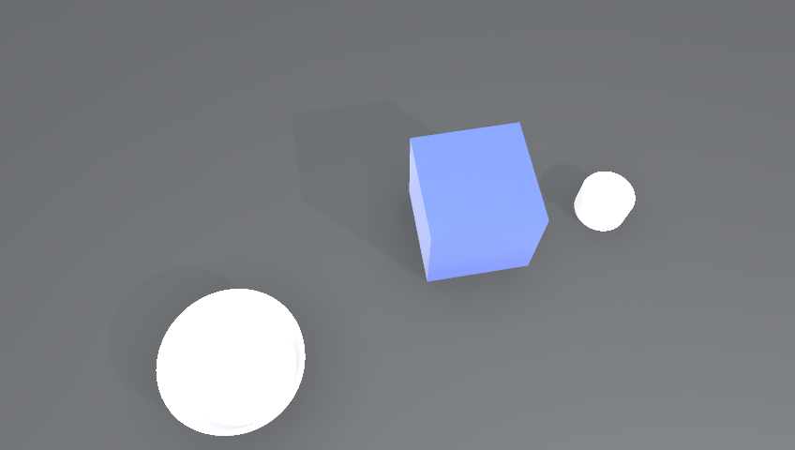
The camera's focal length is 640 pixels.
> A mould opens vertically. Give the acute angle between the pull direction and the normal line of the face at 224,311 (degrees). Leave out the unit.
72
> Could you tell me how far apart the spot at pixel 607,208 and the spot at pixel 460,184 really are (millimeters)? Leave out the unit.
100
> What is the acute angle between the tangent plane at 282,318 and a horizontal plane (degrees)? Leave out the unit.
77
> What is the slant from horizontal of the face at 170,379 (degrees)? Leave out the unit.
78
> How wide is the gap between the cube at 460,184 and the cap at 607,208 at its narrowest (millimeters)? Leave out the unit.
37
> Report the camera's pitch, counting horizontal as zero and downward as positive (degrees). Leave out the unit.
64
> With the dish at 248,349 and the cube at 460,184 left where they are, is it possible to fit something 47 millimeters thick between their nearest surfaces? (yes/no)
yes
